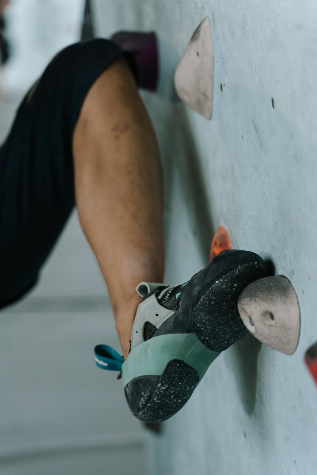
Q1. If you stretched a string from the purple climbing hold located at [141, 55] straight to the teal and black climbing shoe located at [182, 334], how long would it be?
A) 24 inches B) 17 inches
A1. A) 24 inches

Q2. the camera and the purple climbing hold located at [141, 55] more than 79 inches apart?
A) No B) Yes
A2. A) No

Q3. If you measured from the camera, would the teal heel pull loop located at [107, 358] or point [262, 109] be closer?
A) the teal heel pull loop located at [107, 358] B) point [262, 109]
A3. B) point [262, 109]

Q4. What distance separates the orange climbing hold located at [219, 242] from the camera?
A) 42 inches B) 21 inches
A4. A) 42 inches

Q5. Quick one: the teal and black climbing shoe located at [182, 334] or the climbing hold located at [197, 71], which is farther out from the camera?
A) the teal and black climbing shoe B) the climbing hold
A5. B) the climbing hold

